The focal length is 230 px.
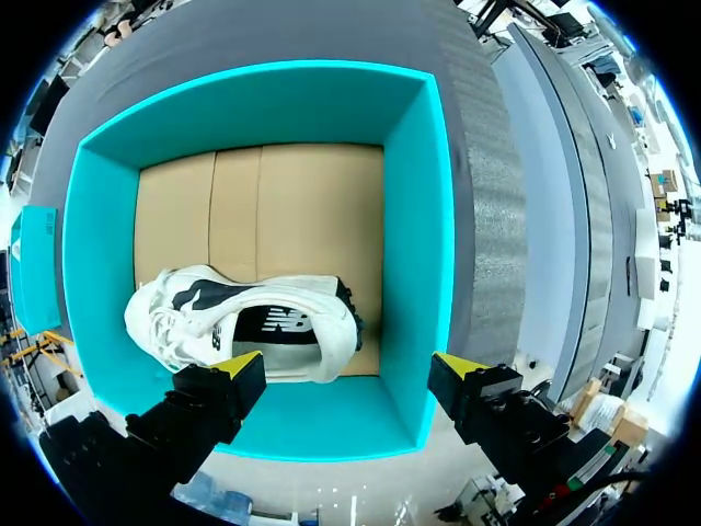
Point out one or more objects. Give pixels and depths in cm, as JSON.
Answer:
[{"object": "shoe", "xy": [246, 322], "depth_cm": 20.8}]

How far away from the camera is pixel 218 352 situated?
0.145m

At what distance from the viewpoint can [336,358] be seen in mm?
153

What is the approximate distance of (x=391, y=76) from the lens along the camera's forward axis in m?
0.121

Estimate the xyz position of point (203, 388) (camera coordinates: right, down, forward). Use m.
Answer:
(-0.053, 0.043, 0.063)

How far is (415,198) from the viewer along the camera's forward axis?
0.553 ft

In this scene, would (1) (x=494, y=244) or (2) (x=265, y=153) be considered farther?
(1) (x=494, y=244)

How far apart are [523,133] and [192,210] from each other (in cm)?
55.4

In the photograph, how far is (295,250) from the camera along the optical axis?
251 millimetres

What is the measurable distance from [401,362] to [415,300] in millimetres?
67

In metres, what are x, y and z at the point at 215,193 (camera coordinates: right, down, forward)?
(-0.161, -0.091, 0.236)

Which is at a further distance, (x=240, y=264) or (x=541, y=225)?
(x=541, y=225)

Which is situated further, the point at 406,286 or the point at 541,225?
the point at 541,225

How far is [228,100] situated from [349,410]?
1.003 feet

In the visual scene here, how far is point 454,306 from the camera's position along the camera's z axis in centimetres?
28.5

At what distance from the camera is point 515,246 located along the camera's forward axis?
0.293m

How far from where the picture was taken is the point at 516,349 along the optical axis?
0.308m

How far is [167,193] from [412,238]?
1.007ft
